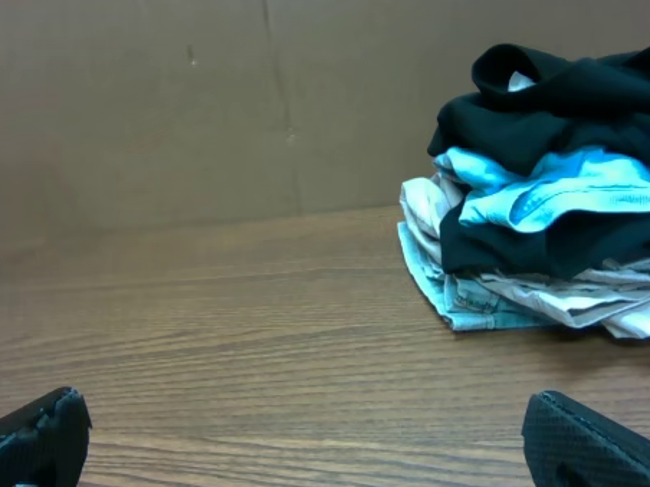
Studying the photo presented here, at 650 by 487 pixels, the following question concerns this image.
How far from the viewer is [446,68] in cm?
53.5

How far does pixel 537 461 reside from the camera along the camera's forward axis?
92mm

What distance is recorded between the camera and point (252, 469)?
0.976 ft

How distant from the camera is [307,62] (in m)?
0.543

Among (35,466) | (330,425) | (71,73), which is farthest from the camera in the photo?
(71,73)

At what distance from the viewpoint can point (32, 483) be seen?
7.8 cm

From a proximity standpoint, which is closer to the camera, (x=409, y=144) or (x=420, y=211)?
(x=420, y=211)

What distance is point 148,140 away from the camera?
611 millimetres

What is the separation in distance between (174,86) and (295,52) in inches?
6.23

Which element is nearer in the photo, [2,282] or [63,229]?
[2,282]

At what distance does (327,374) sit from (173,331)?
6.68 inches

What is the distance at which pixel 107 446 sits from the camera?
32.9cm

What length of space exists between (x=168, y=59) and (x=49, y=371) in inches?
14.70

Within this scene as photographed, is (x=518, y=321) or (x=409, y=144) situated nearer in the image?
(x=518, y=321)

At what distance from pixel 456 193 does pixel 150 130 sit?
40.5 cm

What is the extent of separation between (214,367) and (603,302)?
29.4cm

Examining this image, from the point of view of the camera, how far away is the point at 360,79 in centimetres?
54.9

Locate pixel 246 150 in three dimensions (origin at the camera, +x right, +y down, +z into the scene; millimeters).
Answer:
(-103, -122, 607)

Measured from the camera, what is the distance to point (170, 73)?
0.564 meters

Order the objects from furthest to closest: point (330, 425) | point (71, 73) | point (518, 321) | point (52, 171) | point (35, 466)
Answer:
point (52, 171), point (71, 73), point (518, 321), point (330, 425), point (35, 466)

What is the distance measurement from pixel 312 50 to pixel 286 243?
22.8cm

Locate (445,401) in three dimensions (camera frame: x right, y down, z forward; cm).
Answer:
(8.2, 10.9, 32.4)

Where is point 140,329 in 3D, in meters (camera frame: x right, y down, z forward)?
(-0.184, 0.086, 0.455)
